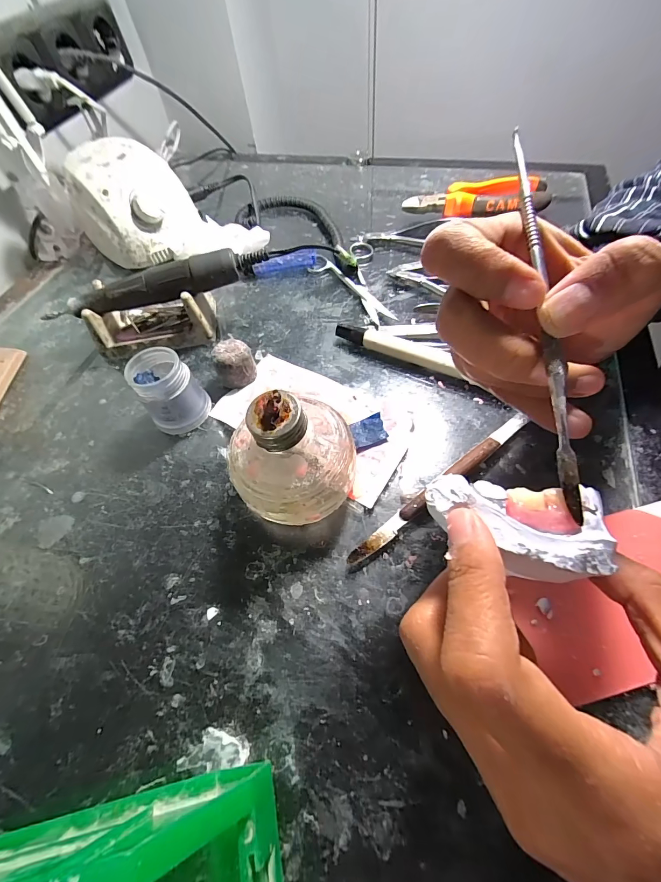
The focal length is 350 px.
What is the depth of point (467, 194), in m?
0.376
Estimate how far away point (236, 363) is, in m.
0.270
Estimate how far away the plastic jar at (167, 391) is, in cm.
25.8
